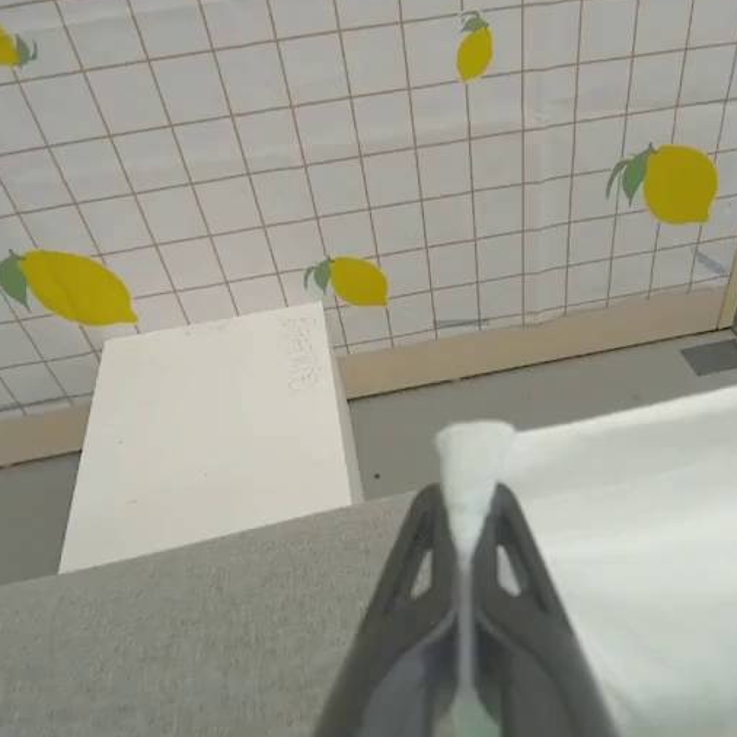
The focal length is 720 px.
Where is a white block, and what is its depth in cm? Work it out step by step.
Pixel: (214, 440)
Edges: (82, 457), (344, 397)
Size in the image = √((344 - 82)² + (457 - 397)²) = 269 px
True size ≈ 23.3 cm
Distance from the camera = focal length × true size / size in the image = 720 × 23.3 / 269 = 62.4 cm
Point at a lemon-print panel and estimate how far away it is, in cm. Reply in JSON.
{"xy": [91, 176], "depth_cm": 60.5}
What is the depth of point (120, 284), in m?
0.683
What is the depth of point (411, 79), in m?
0.600
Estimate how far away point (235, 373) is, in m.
0.677
